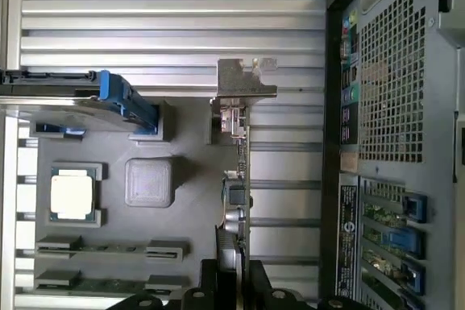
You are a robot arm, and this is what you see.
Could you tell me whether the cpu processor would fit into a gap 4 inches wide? Yes
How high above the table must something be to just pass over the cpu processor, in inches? Its top is 0.9 inches up.
